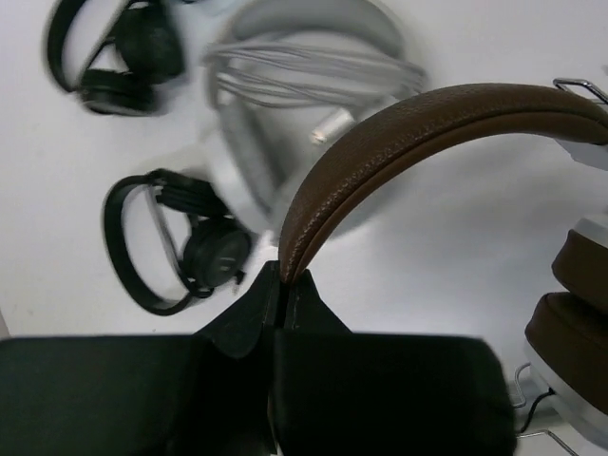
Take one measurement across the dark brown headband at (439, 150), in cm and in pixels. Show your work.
Actual size ~ 9.6 cm
Edge pixels: (286, 218), (571, 93)
Size in the image = sqrt((571 - 286)**2 + (218 - 93)**2) = 311 px
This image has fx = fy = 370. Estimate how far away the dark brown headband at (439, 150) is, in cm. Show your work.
Depth = focal length * actual size / size in the image = 370 * 9.6 / 311 = 11.4 cm
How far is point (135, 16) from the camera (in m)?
0.34
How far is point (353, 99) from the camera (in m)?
0.34
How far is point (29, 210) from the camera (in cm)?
46.1
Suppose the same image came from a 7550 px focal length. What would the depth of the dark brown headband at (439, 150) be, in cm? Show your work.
Depth = focal length * actual size / size in the image = 7550 * 9.6 / 311 = 233.1 cm
